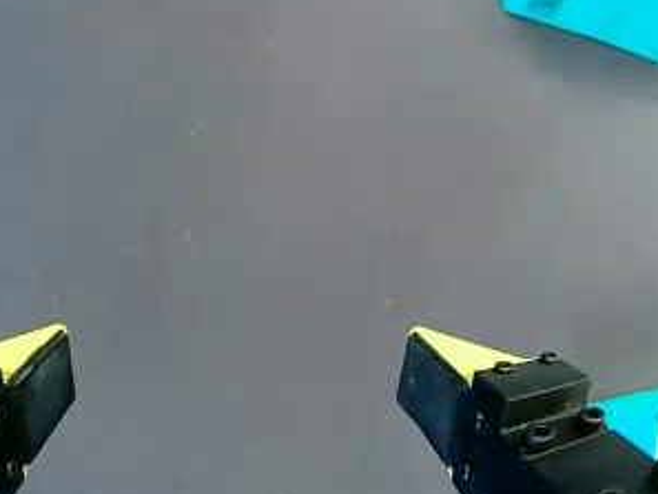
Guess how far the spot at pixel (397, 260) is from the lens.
about 14.4 in
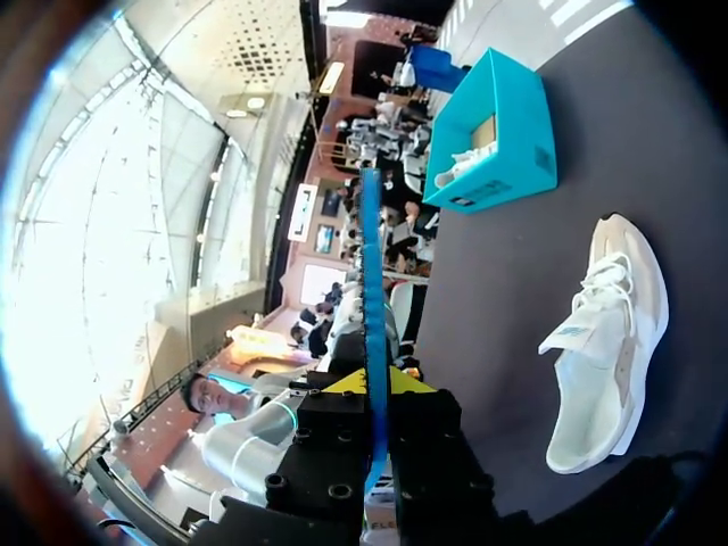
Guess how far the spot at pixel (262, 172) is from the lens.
about 218.5 in
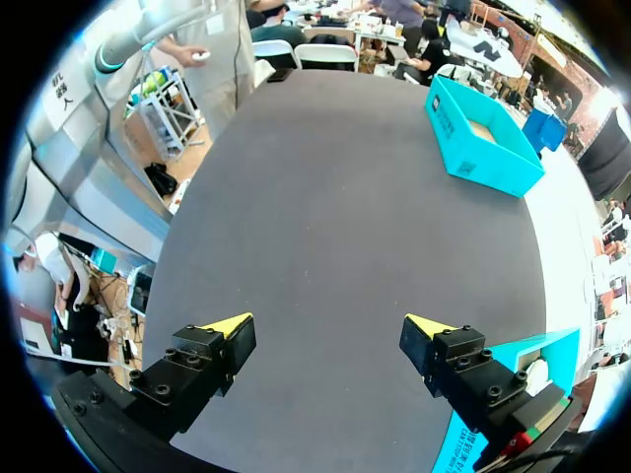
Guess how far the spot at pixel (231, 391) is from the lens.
about 10.3 in
